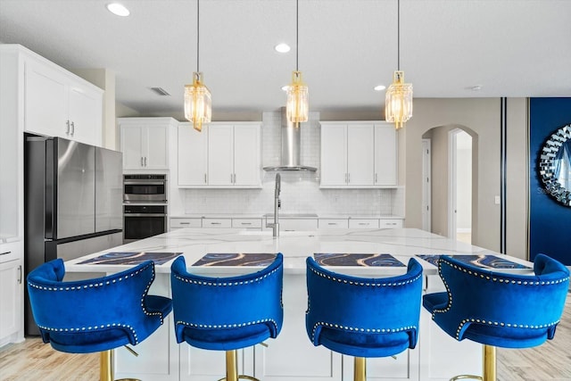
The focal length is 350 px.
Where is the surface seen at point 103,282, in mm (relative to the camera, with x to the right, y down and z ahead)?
(-695, 350, 1340)

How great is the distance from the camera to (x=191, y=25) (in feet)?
9.30

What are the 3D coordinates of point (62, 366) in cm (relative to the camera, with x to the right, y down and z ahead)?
(-155, 122, 245)

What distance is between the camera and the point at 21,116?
2797 millimetres

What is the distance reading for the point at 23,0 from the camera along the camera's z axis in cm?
247

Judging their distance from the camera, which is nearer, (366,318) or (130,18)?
(366,318)

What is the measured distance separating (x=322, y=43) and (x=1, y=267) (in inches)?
123

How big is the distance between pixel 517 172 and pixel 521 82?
4.40 feet

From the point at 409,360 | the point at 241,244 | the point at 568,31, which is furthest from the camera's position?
the point at 568,31

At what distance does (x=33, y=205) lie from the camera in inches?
113

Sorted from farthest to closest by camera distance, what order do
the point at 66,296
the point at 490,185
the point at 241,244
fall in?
the point at 490,185
the point at 241,244
the point at 66,296

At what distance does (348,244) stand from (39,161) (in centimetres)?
255

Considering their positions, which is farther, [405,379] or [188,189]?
[188,189]

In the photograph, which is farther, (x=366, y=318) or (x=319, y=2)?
(x=319, y=2)

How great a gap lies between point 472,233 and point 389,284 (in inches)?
176

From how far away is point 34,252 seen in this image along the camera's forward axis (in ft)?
9.39

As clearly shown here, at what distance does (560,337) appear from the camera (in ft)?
9.48

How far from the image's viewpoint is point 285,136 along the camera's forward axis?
544 centimetres

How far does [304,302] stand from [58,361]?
1916mm

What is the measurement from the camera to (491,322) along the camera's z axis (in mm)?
1347

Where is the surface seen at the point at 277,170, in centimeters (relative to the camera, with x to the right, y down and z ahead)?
(-14, -32, 568)

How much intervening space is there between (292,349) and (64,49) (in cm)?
332

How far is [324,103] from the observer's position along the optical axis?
520cm
